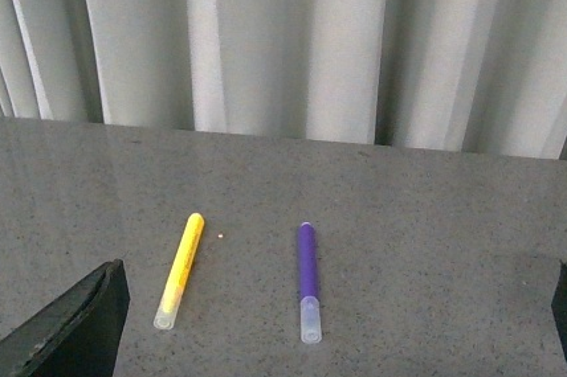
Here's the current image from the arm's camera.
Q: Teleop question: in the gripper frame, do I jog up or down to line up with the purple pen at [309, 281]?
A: down
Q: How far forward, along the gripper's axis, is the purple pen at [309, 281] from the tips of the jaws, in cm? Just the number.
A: 25.9
